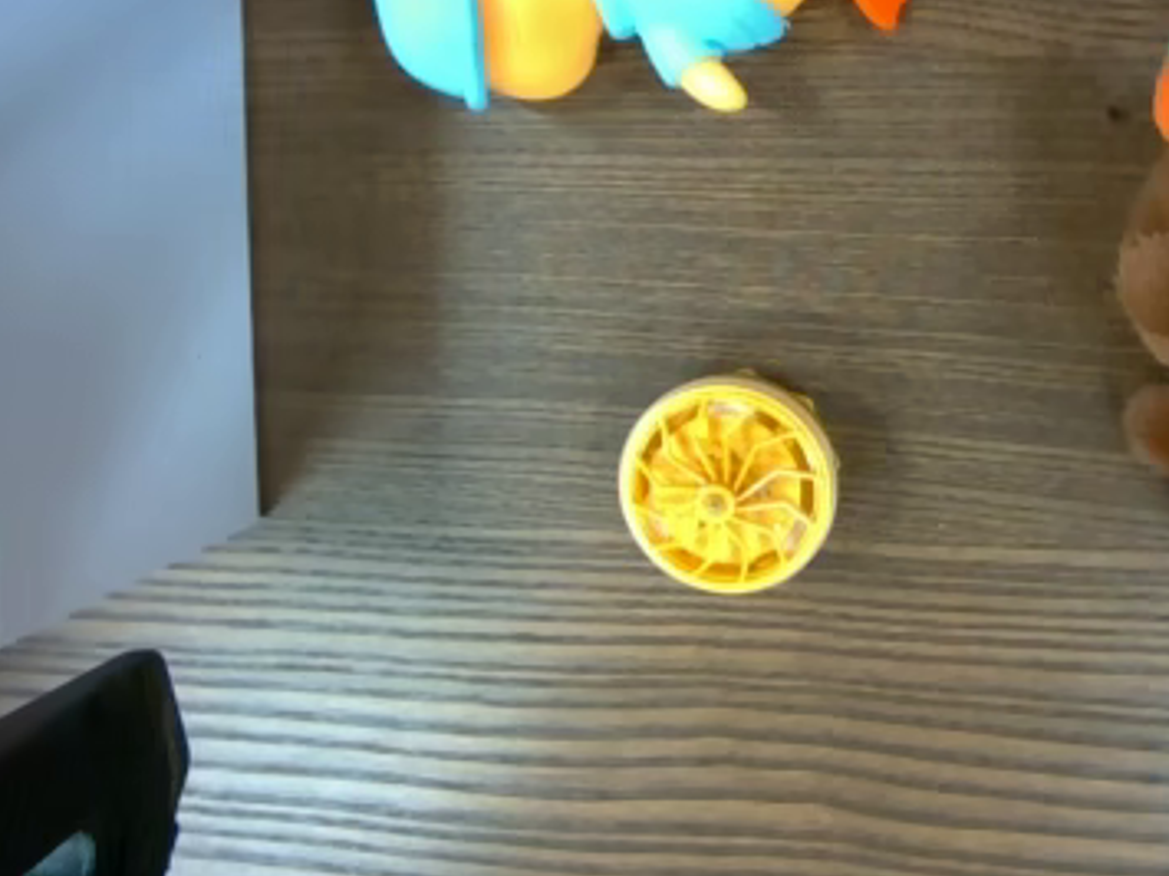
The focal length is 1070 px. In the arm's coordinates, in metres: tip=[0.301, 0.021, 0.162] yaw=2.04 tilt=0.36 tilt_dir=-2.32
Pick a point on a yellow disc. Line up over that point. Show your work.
Yellow disc: pixel (732, 462)
Where the gripper would land: (811, 406)
Gap right in the image ≈ -0.018 m
Gap up in the image ≈ -0.012 m
Image right, in the arm's axes = (cos(yaw), sin(yaw)) = (cos(2.04), sin(2.04)) = (-0.452, 0.892)
Image up, in the arm's axes = (-sin(yaw), cos(yaw)) = (-0.892, -0.452)
Move = gap right × image right + gap up × image up = -0.018 × (-0.452, 0.892) + (-0.012) × (-0.892, -0.452) = (0.019, -0.011) m
Goal = tip + move = (0.301, 0.021) + (0.019, -0.011) = (0.320, 0.010) m
Length of the move = √(0.019² + (-0.011)²) = 0.022 m
Lined up to begin with (within 0.02 m)? 0.022 ≥ 0.02, so no
